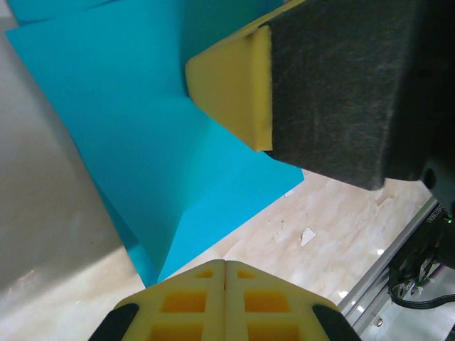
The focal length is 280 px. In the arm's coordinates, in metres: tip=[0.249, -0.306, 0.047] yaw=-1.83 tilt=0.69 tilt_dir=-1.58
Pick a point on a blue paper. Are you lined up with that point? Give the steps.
Blue paper: pixel (179, 182)
Going straight down, the gripper lands at: (178, 237)
Error right in the image: about 0.001 m
Error up in the image: about 0.024 m
Image right, in the arm's axes = (cos(yaw), sin(yaw)) = (cos(-1.83), sin(-1.83)) = (-0.256, -0.967)
Image up, in the arm's axes = (-sin(yaw), cos(yaw)) = (0.967, -0.256)
Move = error right * image right + error up * image up = 0.001 * (-0.256, -0.967) + 0.024 * (0.967, -0.256) = (0.023, -0.007) m
Goal = tip + move = (0.249, -0.306) + (0.023, -0.007) = (0.272, -0.313) m
Length of the move = sqrt(0.023^2 + (-0.007)^2) = 0.024 m
Lined up (within 0.02 m)? 0.024 >= 0.02, so no
